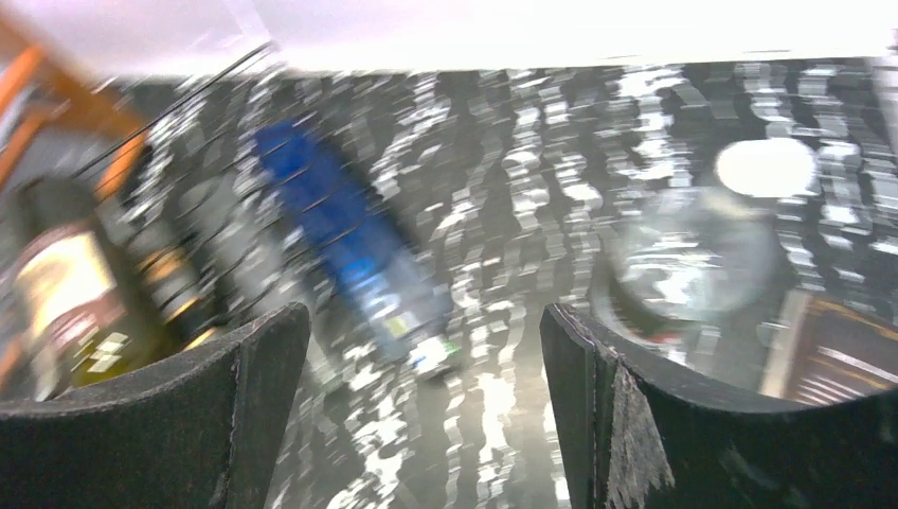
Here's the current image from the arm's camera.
For a grab at the centre of this view, which way should the robot correct to get the dark bottle at (94, 317), left or right?
A. right B. left

B. left

Putting the blue bottle at (369, 264) into the spot the dark bottle at (94, 317) currently occupies means moving it which way in the image, right or left?
A. left B. right

A. left

